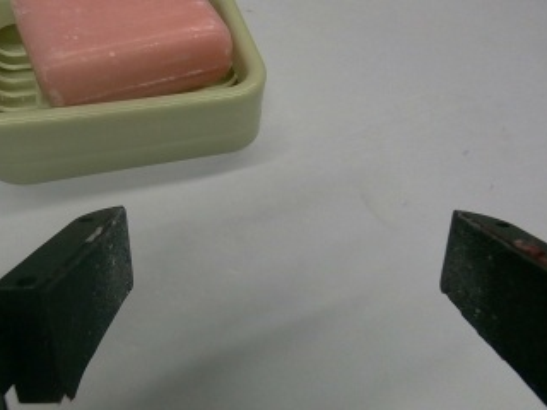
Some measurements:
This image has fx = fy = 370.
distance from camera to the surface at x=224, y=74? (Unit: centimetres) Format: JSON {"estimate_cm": 16.4}
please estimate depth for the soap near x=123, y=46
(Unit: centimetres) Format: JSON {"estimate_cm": 13.5}
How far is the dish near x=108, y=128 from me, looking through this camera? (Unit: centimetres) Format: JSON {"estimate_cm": 13.8}
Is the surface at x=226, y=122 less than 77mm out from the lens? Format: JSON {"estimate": false}
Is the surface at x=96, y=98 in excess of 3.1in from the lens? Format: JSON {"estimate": true}
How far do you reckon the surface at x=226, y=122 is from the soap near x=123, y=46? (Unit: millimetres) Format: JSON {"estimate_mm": 48}
